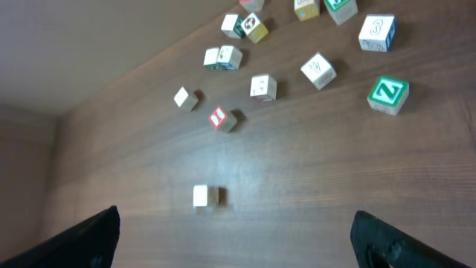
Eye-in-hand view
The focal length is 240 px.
Exercise: find the lateral displacement from the fingertips to the baseball cube located at (379, 27). I need it in metres. A rough figure will do. -> 0.17m right
Straight-line distance, gripper fingertips to the whitish cube located at (317, 70), in metres? A rough figure will do. -> ~0.27m
how far do the fingers have to go forward to get to the baseball cube located at (379, 27)
I need it in metres. A rough figure will do. -> ~0.23m
